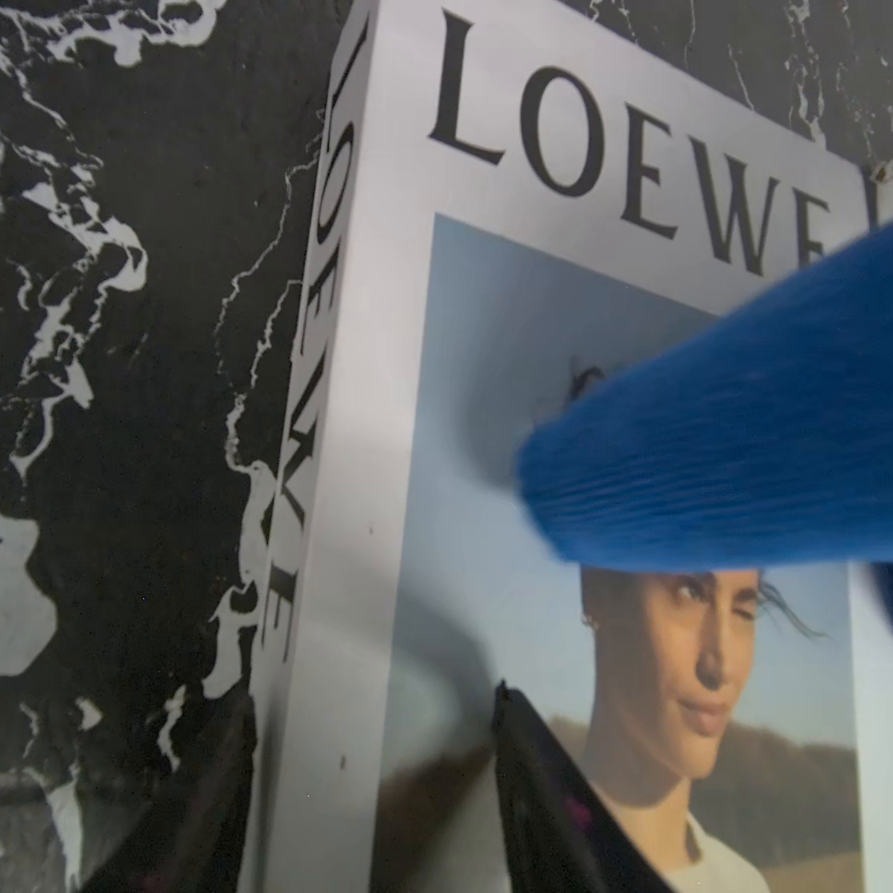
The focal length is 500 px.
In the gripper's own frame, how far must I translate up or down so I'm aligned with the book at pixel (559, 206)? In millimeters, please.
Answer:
up: 81
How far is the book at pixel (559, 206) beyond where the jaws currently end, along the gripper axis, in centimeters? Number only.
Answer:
5.6
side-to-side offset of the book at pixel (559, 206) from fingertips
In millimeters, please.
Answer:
right: 39
